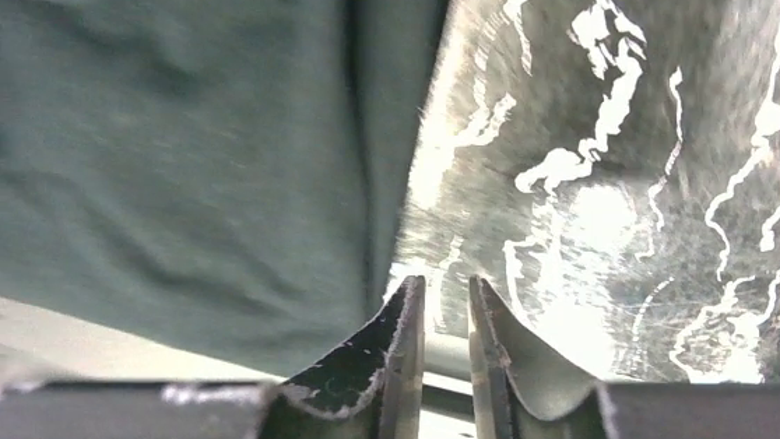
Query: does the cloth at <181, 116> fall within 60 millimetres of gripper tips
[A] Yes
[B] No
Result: [B] No
